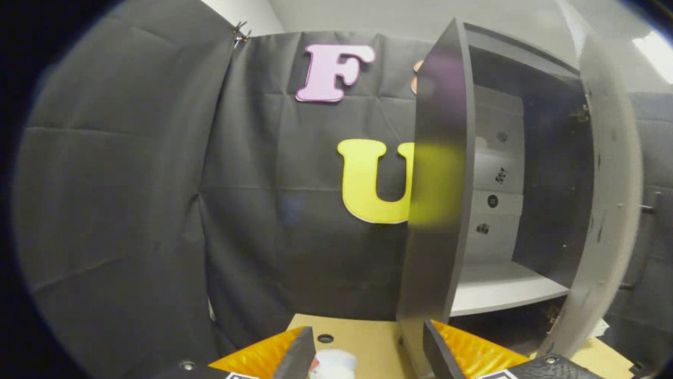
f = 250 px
**Which is the more distant of the point at [536, 78] and the point at [244, 237]?**
Measured from the camera, the farther of the point at [536, 78] and the point at [244, 237] is the point at [244, 237].

**For this image, determine the depth of the point at [493, 169].**
Along the camera's viewing axis, the point at [493, 169] is 71.9 cm out.

**Please tell me the depth of the point at [554, 263] as seen from the camera.**
In this image, the depth of the point at [554, 263] is roughly 48.0 cm.

**From where the camera stands, is the point at [336, 180] or the point at [484, 263] closer?**
Of the point at [336, 180] and the point at [484, 263], the camera is closer to the point at [484, 263].

**What's the z-distance of the point at [457, 77] from the camera?**
The z-distance from the camera to the point at [457, 77] is 41.0 cm.

**How far is the point at [457, 77] away from the point at [536, 78]?**
distance from the point at [457, 77] to the point at [536, 78] is roughly 31.0 cm

